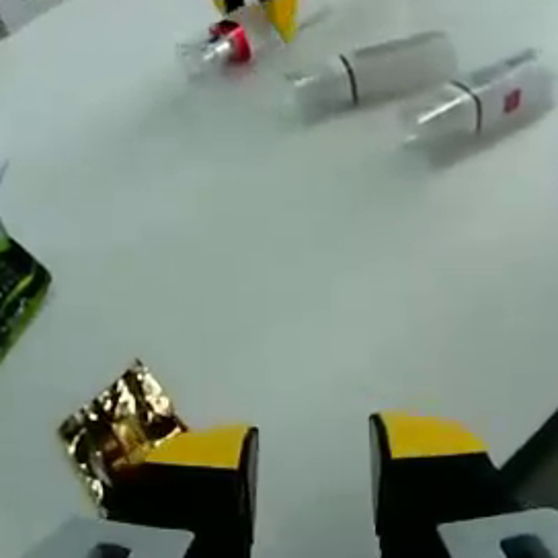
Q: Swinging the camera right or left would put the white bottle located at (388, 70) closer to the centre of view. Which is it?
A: right
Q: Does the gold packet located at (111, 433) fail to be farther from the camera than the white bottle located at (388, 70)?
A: yes
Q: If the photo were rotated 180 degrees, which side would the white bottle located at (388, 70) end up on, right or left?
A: left
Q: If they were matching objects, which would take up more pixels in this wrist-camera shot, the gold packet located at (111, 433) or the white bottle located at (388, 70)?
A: the gold packet
